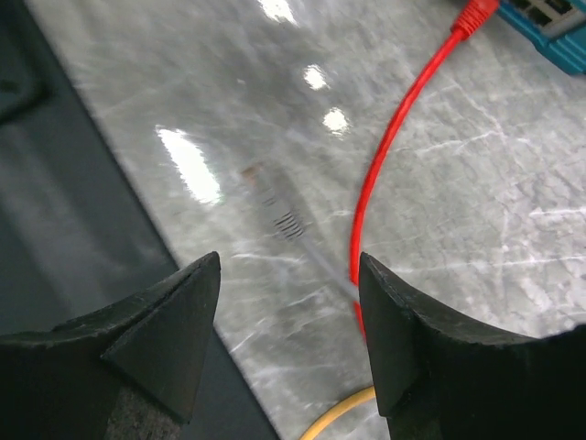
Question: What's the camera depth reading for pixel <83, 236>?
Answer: ~20.0 centimeters

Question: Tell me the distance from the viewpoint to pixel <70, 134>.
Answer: ~19.6 centimeters

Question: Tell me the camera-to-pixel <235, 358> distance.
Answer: ~21.4 centimeters

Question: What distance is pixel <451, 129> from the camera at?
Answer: ~20.6 centimeters

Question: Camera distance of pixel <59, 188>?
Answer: ~19.7 centimeters

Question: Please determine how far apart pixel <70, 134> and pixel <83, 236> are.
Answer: ~5.7 centimeters

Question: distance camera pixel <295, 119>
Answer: ~20.2 centimeters

